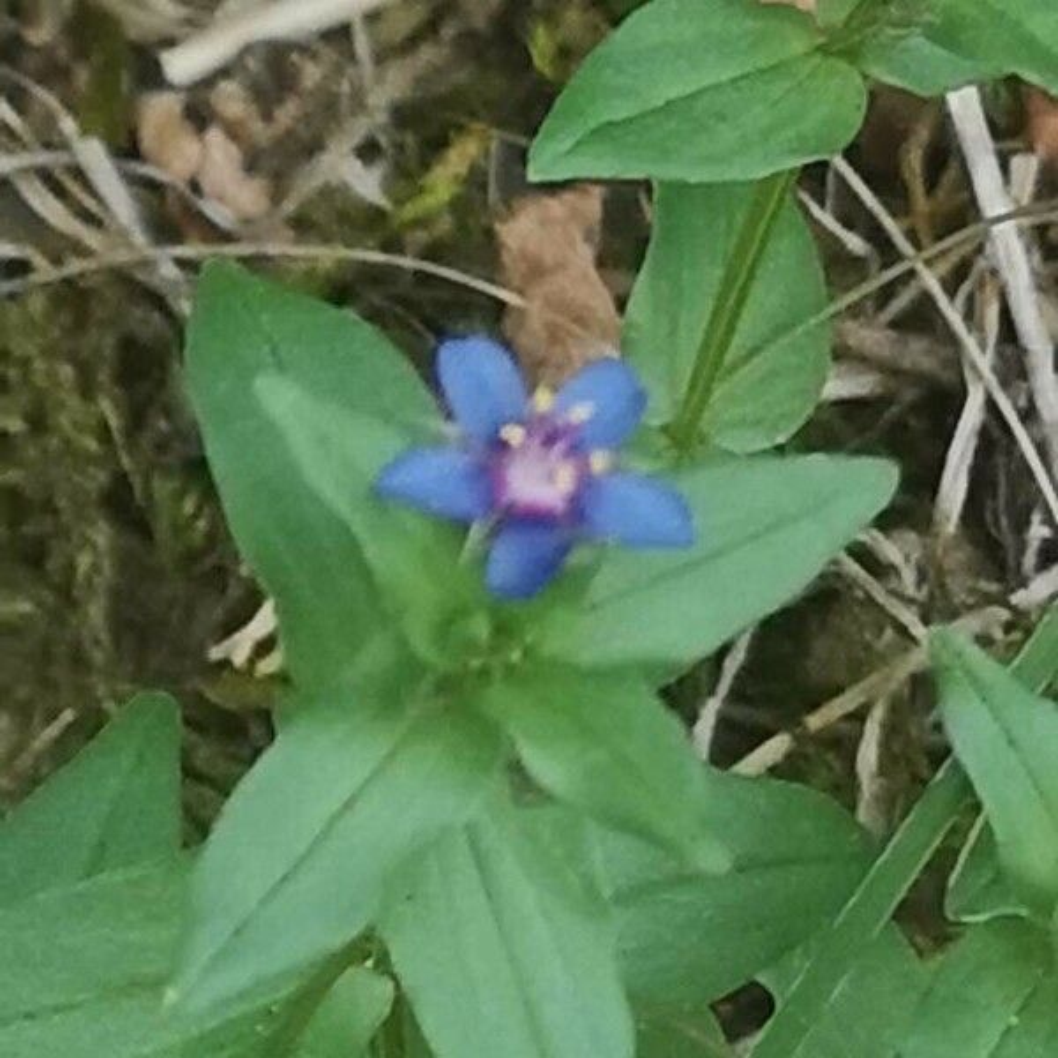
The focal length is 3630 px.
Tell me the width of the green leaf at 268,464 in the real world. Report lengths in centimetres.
0.8 centimetres
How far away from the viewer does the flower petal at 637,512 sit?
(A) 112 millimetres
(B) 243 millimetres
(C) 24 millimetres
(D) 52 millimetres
A
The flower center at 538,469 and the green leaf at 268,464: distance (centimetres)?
1.5 centimetres
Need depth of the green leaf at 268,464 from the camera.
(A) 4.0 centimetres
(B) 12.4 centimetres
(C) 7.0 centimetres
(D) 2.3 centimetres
B
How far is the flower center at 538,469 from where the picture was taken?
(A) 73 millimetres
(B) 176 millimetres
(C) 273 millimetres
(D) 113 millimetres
D
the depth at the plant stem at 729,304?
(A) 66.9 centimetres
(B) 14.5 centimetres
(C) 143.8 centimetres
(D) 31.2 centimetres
B
